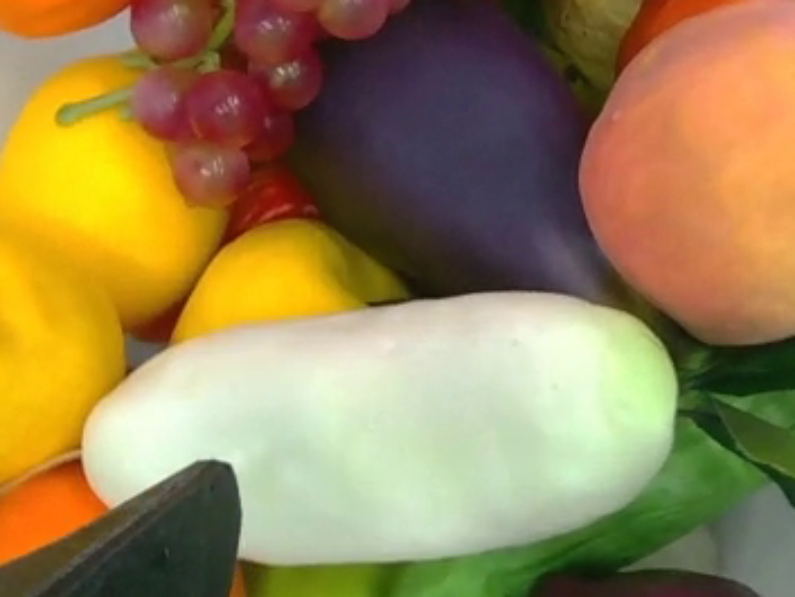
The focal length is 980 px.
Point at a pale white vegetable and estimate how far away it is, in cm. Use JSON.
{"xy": [392, 424], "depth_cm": 20.0}
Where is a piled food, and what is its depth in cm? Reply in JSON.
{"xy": [753, 154], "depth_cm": 18.9}
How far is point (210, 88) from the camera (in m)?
0.229
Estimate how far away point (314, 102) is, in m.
0.250
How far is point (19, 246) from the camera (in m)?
0.231
